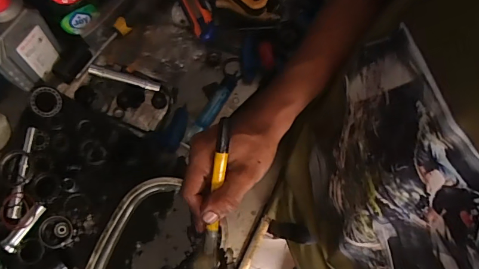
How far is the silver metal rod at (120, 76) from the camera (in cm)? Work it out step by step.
Opposite edges: (88, 68), (161, 87)
Actual size ≈ 11.3 cm
Size in the image = √((161 - 88)² + (87 - 68)²) = 75 px
Focal length ≈ 380 px
Depth = focal length · actual size / size in the image = 380 · 11.3 / 75 = 57.3 cm
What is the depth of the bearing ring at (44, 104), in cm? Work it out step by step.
Opposite edges: (28, 102), (63, 102)
Actual size ≈ 4.9 cm
Size in the image = 63 - 28 = 35 px
Depth = focal length · actual size / size in the image = 380 · 4.9 / 35 = 53.2 cm
